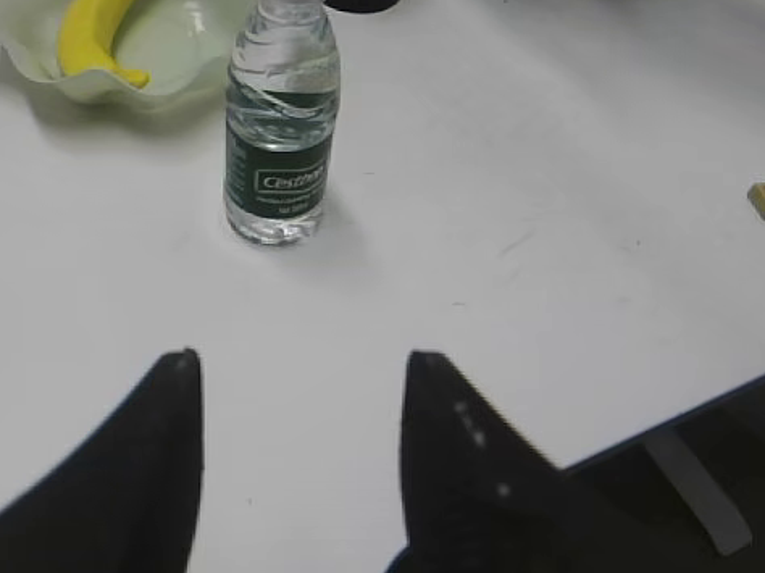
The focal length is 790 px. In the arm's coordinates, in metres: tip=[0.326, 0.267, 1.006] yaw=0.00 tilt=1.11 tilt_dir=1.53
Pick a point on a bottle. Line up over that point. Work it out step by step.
Bottle: at (286, 70)
Going straight down, the gripper lands: below the image
Gap right in the image ≈ 0.007 m
Gap up in the image ≈ 0.234 m
Image right, in the arm's axes = (cos(yaw), sin(yaw)) = (cos(0.00), sin(0.00)) = (1.000, 0.000)
Image up, in the arm's axes = (-sin(yaw), cos(yaw)) = (0.000, 1.000)
Move = gap right * image right + gap up * image up = 0.007 * (1.000, 0.000) + 0.234 * (0.000, 1.000) = (0.007, 0.234) m
Target = tip + move = (0.326, 0.267) + (0.007, 0.234) = (0.333, 0.501) m
Length of the move = sqrt(0.007^2 + 0.234^2) = 0.234 m
Lined up already (within 0.02 m)? 0.234 >= 0.02, so no
